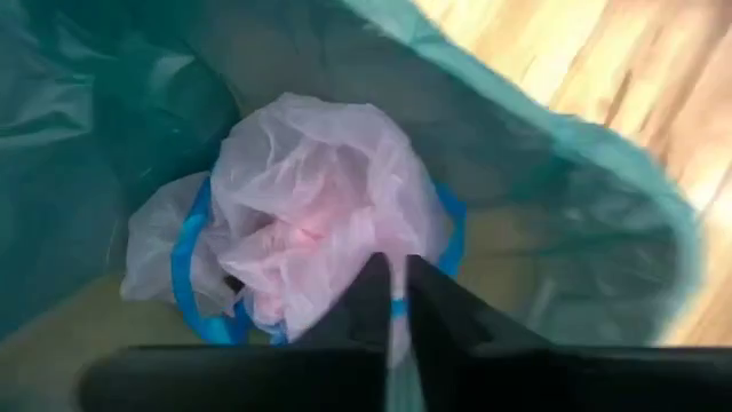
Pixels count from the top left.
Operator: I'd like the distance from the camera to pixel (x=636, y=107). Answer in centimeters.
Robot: It's roughly 40.7 centimeters from the lens.
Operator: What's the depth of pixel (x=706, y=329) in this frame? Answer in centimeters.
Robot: It's 41.5 centimeters away.
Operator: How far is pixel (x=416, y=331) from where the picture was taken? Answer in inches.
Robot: It's about 3.4 inches away.
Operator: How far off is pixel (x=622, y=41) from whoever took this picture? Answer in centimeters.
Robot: I'd estimate 39.5 centimeters.
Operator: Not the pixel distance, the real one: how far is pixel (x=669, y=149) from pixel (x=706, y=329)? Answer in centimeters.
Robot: My estimate is 20.8 centimeters.
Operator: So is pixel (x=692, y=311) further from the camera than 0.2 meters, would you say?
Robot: yep
